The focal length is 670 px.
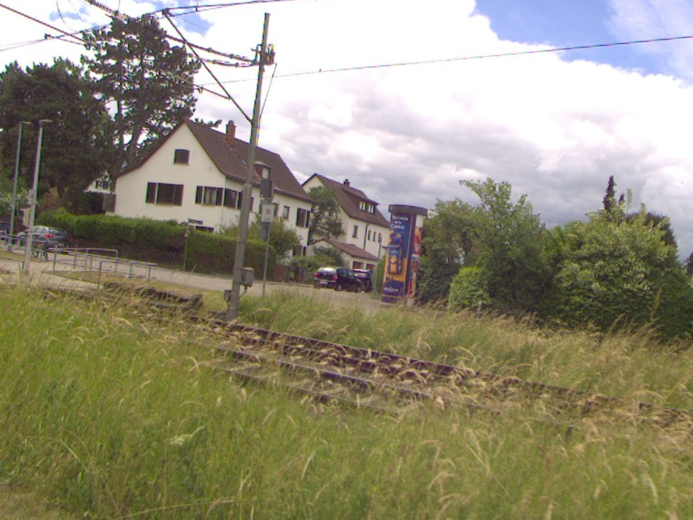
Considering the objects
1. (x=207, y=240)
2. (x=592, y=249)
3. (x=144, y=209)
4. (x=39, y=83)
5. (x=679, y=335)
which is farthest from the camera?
(x=39, y=83)

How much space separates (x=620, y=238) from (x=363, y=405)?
575 inches

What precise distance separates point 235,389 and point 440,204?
22.0 meters

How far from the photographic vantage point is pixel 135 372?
5358 millimetres

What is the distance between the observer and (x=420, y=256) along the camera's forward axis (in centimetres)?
3110

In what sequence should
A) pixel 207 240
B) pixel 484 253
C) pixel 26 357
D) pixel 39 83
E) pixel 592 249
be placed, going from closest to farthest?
pixel 26 357 → pixel 592 249 → pixel 484 253 → pixel 207 240 → pixel 39 83

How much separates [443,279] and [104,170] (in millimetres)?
54526

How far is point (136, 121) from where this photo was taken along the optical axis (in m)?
72.4

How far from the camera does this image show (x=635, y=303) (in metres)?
19.3

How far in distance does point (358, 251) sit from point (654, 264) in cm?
4323

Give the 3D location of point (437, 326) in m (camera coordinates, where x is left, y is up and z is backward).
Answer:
(-2.49, -1.72, -17.99)

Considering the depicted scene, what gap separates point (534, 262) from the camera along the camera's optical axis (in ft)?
69.9

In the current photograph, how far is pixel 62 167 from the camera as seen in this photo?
64.2 m

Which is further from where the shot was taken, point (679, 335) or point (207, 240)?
point (207, 240)

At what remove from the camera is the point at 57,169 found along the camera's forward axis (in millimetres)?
67010

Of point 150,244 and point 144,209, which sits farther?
point 144,209

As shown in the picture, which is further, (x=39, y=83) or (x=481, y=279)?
(x=39, y=83)

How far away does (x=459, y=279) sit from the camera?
24698mm

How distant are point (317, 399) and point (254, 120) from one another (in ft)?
41.5

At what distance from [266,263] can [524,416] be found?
39020 mm

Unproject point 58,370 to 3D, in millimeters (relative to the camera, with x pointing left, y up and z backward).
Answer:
(2130, -798, -5233)

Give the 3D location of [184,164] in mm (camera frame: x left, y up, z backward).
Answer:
(11481, 6516, -50071)

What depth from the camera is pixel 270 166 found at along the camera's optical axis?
188 ft
